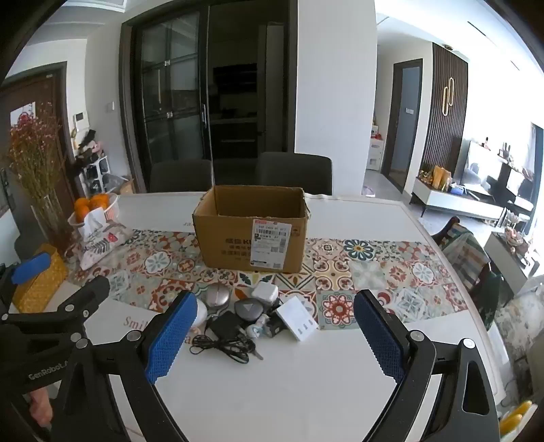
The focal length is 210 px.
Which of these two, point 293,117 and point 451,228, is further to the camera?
point 293,117

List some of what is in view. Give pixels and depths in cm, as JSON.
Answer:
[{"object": "white flat box", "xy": [296, 321], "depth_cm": 35.9}, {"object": "white cube charger", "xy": [265, 291], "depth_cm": 41.8}]

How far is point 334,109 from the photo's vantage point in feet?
4.38

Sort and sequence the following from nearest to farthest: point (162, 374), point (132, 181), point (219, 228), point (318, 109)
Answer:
point (162, 374) → point (219, 228) → point (318, 109) → point (132, 181)

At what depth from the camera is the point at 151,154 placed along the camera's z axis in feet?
5.68

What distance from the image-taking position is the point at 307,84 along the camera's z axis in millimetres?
1234

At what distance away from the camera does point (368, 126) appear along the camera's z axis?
1385mm

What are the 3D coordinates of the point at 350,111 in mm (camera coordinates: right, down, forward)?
(576, -937, 1332)

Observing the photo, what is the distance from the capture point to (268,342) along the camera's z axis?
352mm

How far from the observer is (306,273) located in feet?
1.64

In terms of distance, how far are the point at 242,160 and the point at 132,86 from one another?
2239mm

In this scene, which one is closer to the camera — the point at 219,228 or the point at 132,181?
the point at 219,228

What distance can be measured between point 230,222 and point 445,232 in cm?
79.9

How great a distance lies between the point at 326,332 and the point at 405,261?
0.34 meters

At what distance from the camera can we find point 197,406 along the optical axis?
0.24 metres

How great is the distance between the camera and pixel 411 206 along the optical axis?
7.927 feet

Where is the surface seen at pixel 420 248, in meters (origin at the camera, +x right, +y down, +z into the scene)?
(0.479, 0.046, 0.568)

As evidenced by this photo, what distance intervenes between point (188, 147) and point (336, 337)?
1.92 m
